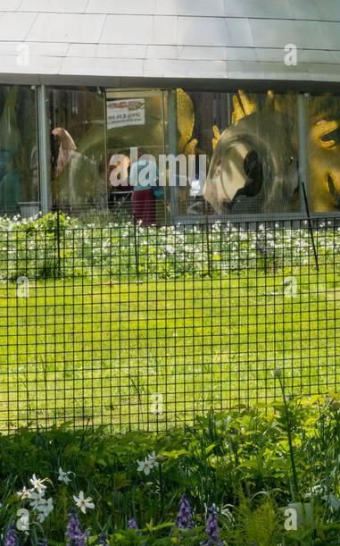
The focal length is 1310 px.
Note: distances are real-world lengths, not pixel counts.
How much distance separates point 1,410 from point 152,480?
9.61ft

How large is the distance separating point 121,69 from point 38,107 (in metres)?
1.72

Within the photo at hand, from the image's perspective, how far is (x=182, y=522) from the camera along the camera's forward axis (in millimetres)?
5594

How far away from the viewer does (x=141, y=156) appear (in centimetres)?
2291

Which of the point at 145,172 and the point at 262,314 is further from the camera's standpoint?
the point at 145,172

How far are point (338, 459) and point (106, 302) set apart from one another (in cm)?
755

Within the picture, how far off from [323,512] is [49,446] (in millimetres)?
1943

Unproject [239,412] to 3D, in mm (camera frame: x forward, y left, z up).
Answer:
(8138, -431, -860)

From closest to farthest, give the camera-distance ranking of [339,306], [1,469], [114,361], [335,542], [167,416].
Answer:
[335,542]
[1,469]
[167,416]
[114,361]
[339,306]

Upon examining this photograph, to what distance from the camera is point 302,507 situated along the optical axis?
5670 mm

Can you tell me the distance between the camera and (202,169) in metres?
23.0

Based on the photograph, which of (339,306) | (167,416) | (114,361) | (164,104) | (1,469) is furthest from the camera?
(164,104)

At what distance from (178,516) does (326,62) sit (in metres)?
18.2

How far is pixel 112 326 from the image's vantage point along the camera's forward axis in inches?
512

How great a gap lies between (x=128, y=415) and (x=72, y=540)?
3.59 metres

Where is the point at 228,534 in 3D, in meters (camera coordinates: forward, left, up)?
(5.45, -0.24, -1.08)

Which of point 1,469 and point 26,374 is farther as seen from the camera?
point 26,374

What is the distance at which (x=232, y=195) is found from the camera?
23.1m

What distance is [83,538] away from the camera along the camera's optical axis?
5.27 metres

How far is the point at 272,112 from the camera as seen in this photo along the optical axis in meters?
23.1

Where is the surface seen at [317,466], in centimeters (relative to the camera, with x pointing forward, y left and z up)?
(647, -72, -94)

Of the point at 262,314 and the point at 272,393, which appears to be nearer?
the point at 272,393

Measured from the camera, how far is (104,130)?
22760 mm
